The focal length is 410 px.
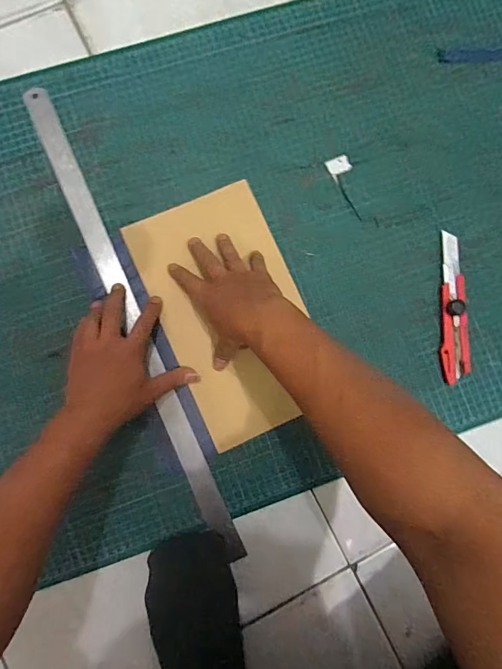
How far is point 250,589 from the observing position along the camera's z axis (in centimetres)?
48.3

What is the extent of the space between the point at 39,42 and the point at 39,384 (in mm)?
434

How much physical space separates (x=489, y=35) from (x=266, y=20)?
300mm

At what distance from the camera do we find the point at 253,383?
50.2 cm

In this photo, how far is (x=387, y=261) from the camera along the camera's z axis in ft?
1.727

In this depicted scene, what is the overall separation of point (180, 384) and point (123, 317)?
0.345 ft

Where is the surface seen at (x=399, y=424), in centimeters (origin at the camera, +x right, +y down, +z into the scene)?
(9.8, 5.9, 26.9)

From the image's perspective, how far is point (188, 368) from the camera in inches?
19.09

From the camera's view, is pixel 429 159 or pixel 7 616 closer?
pixel 7 616

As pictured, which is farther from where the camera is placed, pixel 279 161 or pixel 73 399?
pixel 279 161

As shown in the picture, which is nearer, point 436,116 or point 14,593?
point 14,593

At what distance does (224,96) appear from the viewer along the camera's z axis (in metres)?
0.520

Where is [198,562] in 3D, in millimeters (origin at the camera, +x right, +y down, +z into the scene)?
(-61, 266, 477)

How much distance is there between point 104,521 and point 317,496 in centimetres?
25.5

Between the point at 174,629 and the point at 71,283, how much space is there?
0.419 metres

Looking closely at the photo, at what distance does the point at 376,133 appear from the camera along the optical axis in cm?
53.5

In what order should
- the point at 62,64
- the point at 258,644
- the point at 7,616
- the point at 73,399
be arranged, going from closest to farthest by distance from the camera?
the point at 7,616, the point at 73,399, the point at 258,644, the point at 62,64

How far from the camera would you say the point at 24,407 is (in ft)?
1.598

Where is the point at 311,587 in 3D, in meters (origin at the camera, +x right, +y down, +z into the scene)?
(0.072, 0.304, 0.493)

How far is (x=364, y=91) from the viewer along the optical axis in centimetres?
53.4

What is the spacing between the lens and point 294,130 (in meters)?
0.523

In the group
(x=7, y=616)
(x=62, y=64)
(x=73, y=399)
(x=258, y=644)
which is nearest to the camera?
(x=7, y=616)

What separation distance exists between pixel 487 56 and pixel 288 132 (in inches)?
11.58
